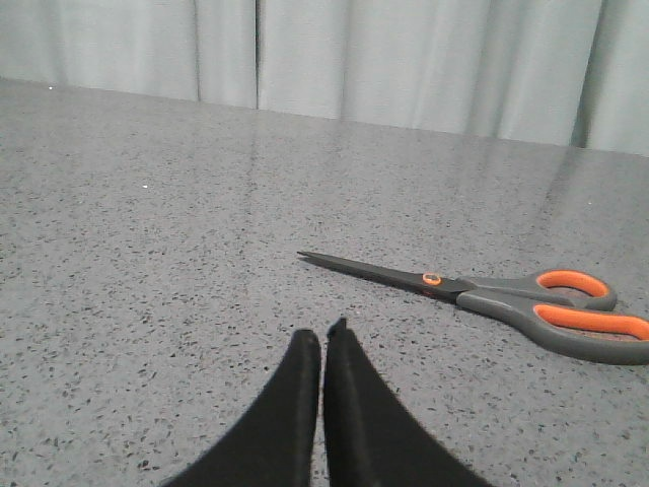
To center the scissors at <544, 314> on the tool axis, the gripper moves 4.7 in right and 2.7 in down.
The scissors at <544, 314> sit 7.7 in from the gripper's fingertips.
